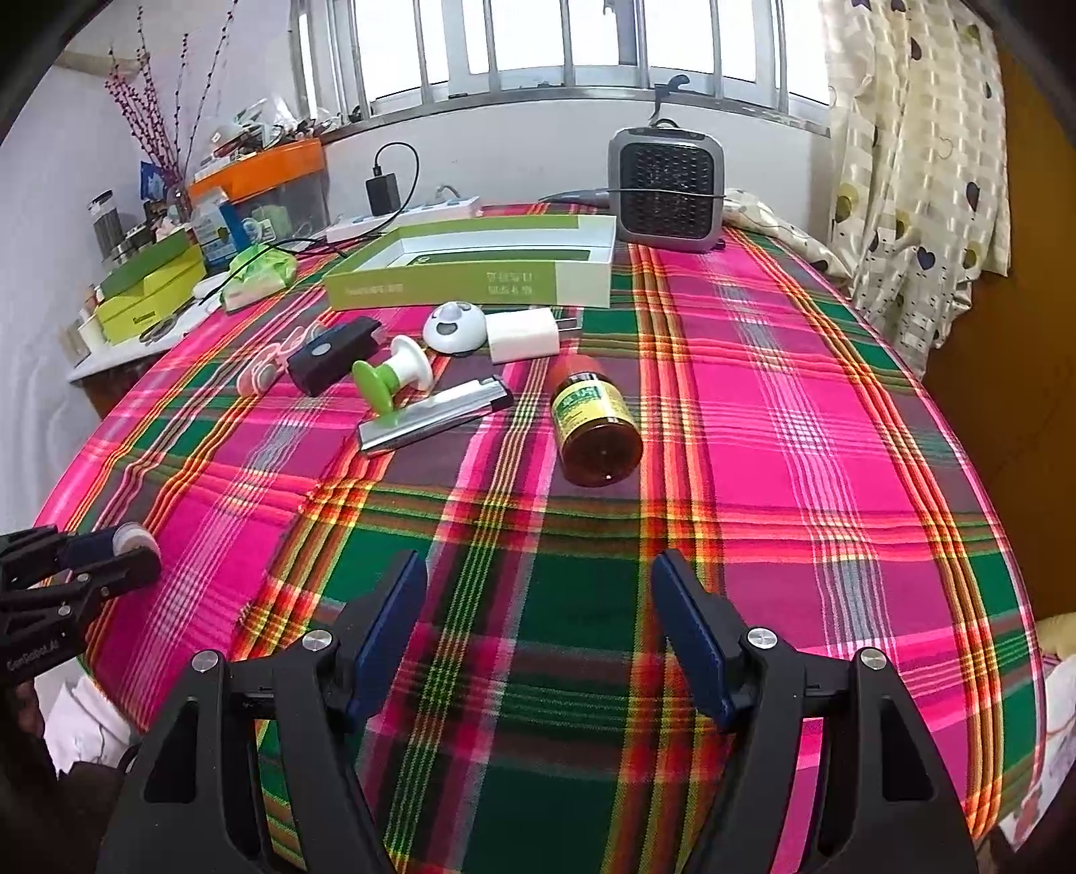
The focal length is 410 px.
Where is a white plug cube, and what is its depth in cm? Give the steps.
Location: (521, 337)
Endpoints: (488, 340), (559, 331)
Size in pixels = sqrt((559 - 488)**2 + (340 - 331)**2) = 72 px
True size ~ 4.0 cm
Distance = focal length * true size / size in pixels = 410 * 4.0 / 72 = 22.8 cm
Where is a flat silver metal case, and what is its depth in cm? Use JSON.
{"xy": [430, 421], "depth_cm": 19.0}
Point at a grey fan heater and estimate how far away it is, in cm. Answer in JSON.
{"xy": [666, 192], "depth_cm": 32.8}
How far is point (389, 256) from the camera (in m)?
0.388
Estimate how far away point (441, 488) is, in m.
0.168
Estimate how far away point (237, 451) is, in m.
0.198
